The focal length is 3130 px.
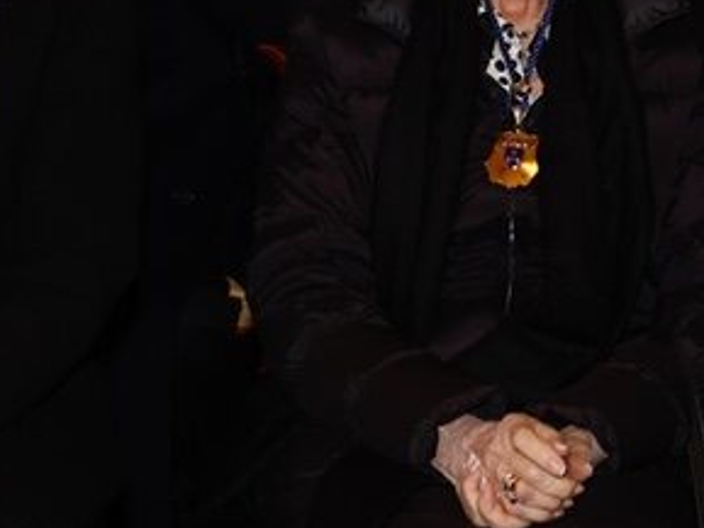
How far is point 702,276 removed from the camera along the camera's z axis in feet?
12.4

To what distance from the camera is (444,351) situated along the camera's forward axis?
3.77 m

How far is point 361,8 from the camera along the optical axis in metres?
3.82

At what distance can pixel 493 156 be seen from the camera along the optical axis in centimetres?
381

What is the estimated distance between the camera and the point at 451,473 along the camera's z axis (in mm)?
3507

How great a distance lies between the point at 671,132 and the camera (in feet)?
12.5

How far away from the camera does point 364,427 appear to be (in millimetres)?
3596
